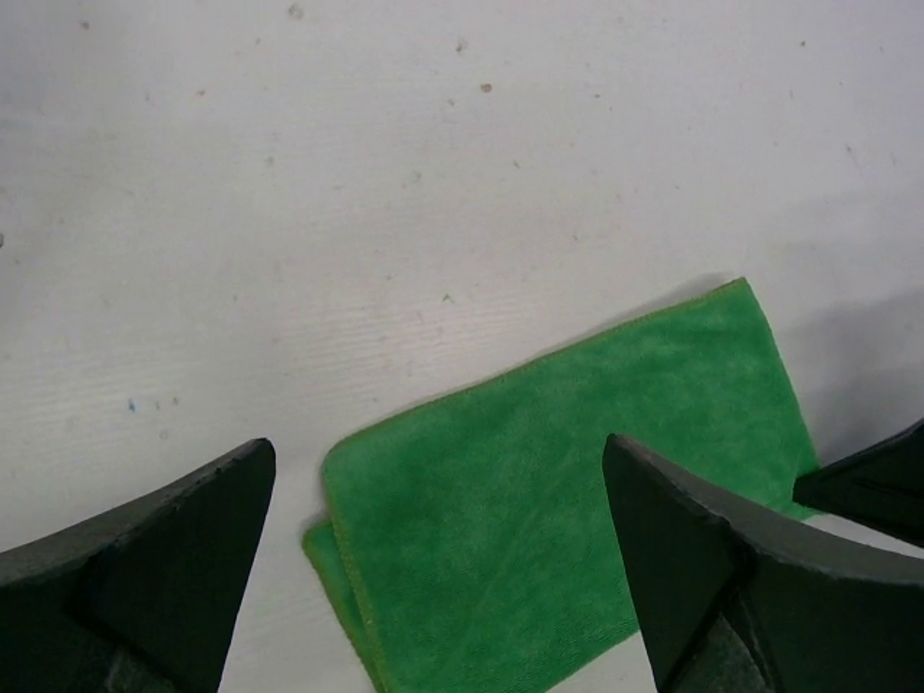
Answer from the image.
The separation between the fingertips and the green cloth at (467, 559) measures 6.0 inches.
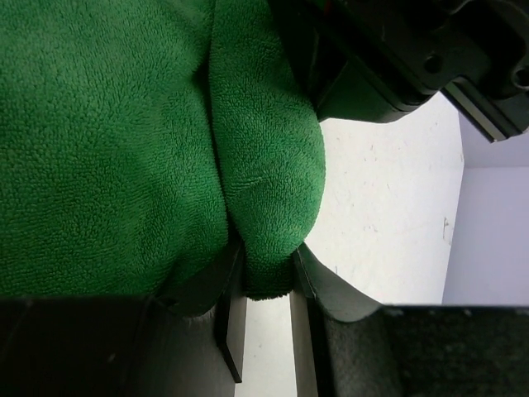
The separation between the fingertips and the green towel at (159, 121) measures 2.7 inches.
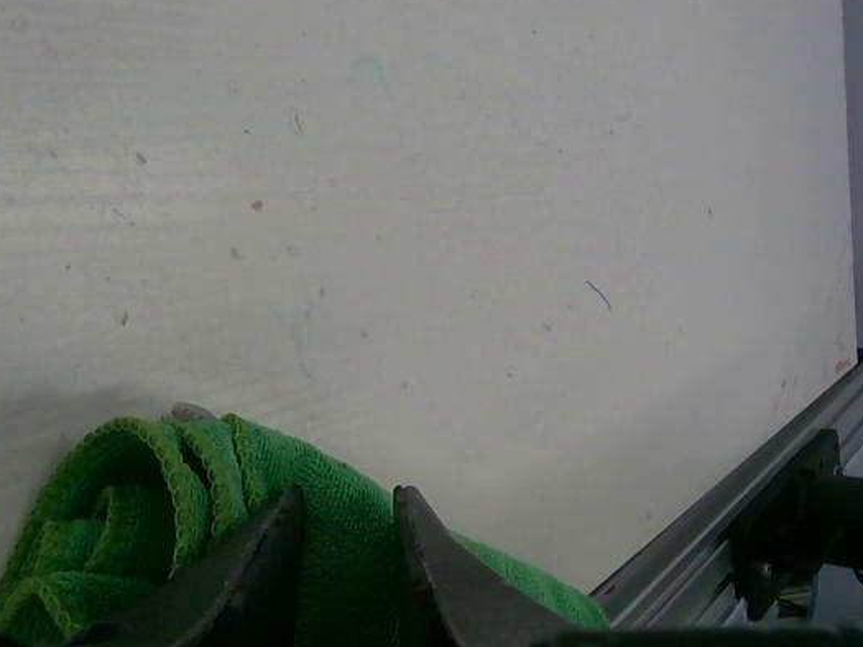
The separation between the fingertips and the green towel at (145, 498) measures 1.8 inches.
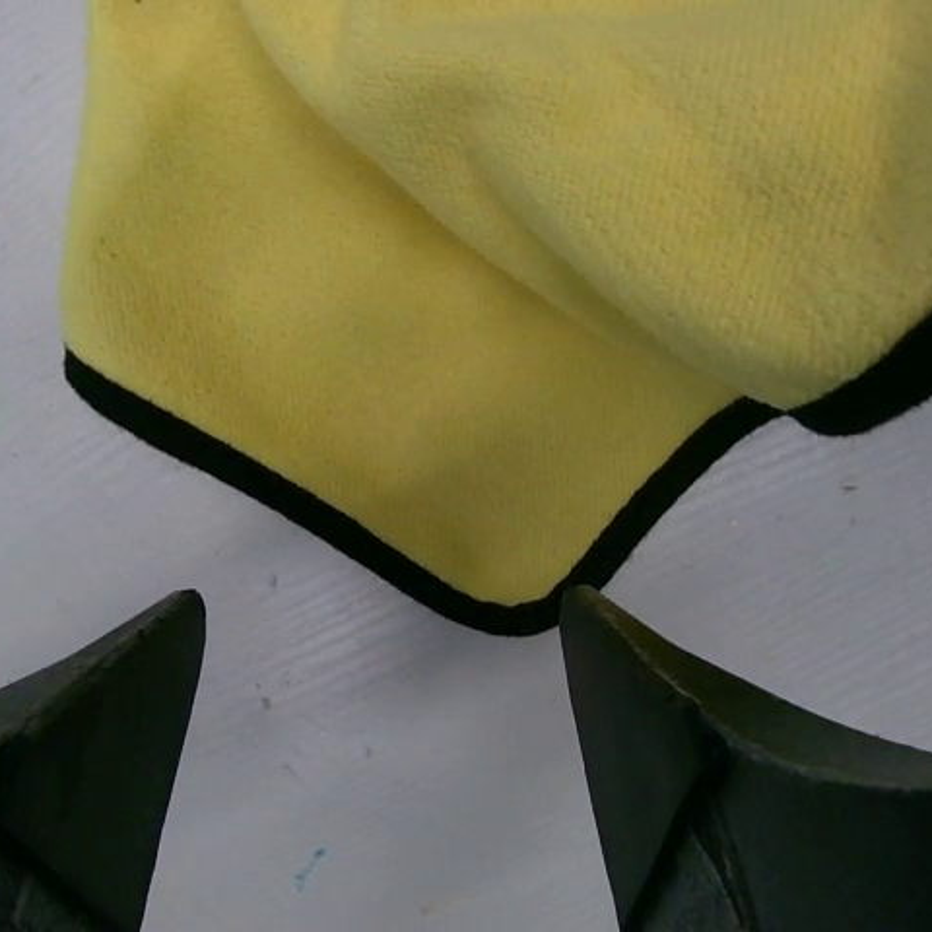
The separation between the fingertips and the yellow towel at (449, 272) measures 2.9 inches.
